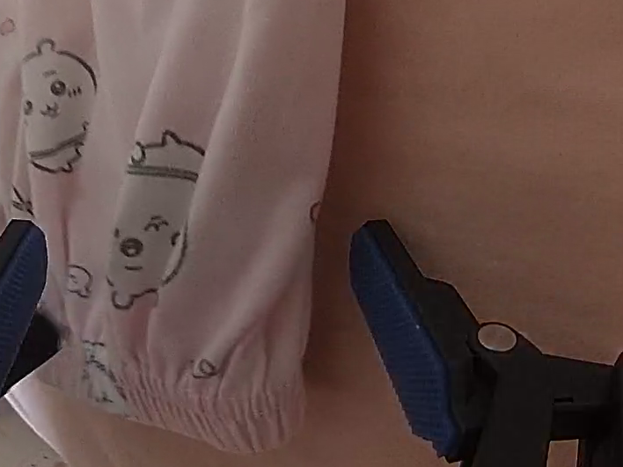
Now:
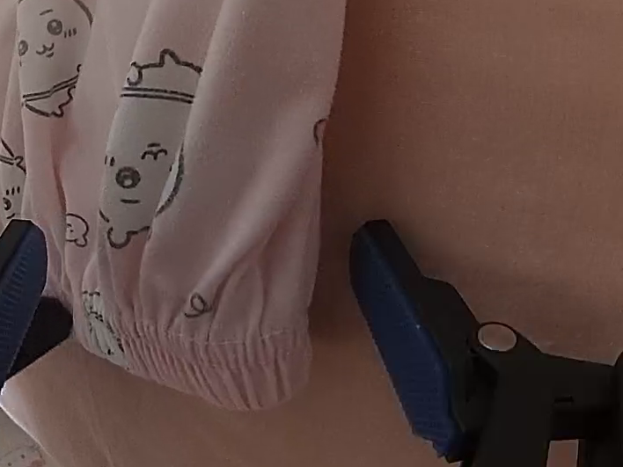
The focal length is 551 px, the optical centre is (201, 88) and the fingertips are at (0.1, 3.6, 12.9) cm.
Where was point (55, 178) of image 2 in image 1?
[63, 231]
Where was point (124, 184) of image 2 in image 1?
[128, 253]
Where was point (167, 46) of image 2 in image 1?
[168, 127]
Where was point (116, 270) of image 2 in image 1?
[120, 328]
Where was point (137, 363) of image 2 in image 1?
[140, 411]
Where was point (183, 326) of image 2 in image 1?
[191, 384]
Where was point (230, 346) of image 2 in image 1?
[237, 402]
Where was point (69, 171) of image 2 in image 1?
[77, 224]
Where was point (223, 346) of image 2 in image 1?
[230, 401]
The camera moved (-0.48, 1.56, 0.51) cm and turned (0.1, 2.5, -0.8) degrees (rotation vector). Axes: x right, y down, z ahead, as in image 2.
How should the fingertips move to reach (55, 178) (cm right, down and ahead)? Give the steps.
Same point in image 1: (63, 231)
Lens distortion: small
Corrected for the turn = (63, 231) rotated by (-0.1, -2.5, 0.8) degrees = (35, 232)
Parallax in y = 232 - 178 = 54 px
Pixels from centre = 232 - 88 = 144 px
Depth = (focal length * move down - pixels from centre * move ahead) / parallax = (551 * 1.56 - 144 * 0.51) / 54 = (859.56 - 73.44) / 54 = 786.12 / 54 = 14.6 cm
Right of the camera ≈ -4.0 cm
Down from the camera ≈ 2.5 cm
From the fingertips = (right, down, depth) - fingertips = (-4.0, 2.5, 14.6) - (0.1, 3.6, 12.9) = (-4.1, -1.1, 1.7) cm
Would the fingertips close on that exact spot? no
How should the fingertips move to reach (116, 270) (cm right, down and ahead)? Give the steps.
Same point in image 1: (120, 328)
Lens distortion: too large to triangulate
Estimated depth ≈ 12.8 cm
Right of the camera ≈ -2.1 cm
Down from the camera ≈ 4.4 cm
From the fingertips = (right, down, depth) - fingertips = (-2.1, 4.4, 12.8) - (0.1, 3.6, 12.9) = (-2.2, 0.8, -0.1) cm
Would the fingertips close on that exact spot? maybe
